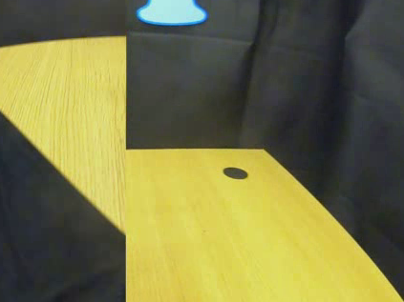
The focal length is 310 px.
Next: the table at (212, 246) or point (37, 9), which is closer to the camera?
table at (212, 246)
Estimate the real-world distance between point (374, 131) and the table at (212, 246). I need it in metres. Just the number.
0.668
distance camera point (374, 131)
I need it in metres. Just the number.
0.819
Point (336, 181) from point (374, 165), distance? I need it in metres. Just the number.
0.160
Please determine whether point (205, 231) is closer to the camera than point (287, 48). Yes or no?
Yes
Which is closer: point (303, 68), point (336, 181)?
point (303, 68)
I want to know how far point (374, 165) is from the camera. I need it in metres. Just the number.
0.828
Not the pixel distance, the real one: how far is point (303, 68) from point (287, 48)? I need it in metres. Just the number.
0.076
